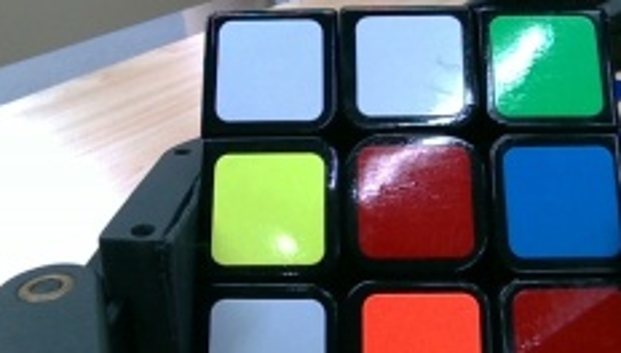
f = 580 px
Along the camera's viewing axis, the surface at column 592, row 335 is 7.8 centimeters out.
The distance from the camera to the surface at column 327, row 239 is 8.4 centimeters.
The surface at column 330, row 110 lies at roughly 8.8 centimeters from the camera.
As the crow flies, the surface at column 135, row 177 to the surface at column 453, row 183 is 30.6 centimeters.
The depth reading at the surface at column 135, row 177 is 36.2 centimeters.
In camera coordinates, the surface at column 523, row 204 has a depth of 8.3 centimeters.
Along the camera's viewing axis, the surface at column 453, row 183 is 8.4 centimeters out.
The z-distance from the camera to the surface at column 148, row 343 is 7.7 centimeters.
